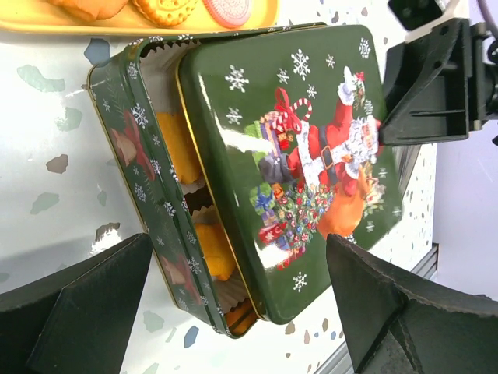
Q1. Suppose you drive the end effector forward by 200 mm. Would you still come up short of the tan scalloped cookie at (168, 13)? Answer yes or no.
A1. no

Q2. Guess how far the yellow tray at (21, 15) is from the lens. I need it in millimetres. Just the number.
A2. 134

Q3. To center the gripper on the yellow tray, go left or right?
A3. left

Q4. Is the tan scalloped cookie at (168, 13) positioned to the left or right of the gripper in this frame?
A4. left

